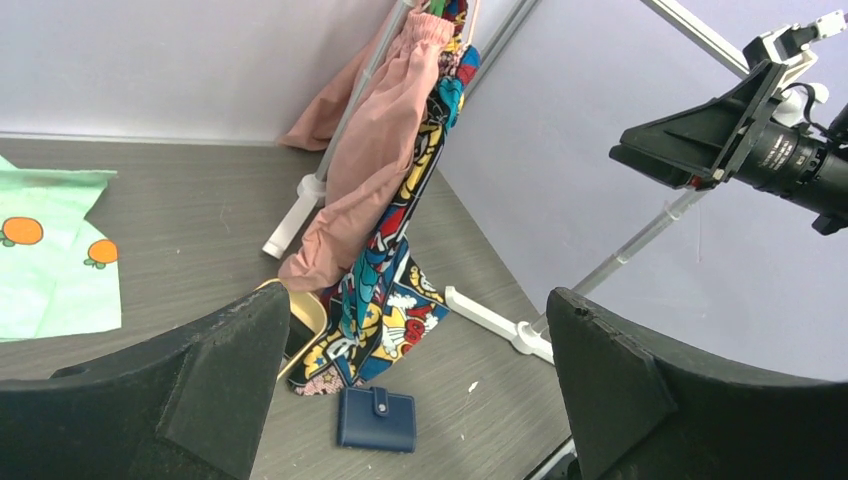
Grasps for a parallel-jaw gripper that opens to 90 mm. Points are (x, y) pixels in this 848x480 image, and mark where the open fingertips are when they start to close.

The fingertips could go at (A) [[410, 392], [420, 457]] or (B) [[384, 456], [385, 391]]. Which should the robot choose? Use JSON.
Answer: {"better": "B", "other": "slips"}

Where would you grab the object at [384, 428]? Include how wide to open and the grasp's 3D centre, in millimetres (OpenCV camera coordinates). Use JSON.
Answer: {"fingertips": [[360, 453], [364, 385]], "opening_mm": 90, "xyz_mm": [-80, 230, 567]}

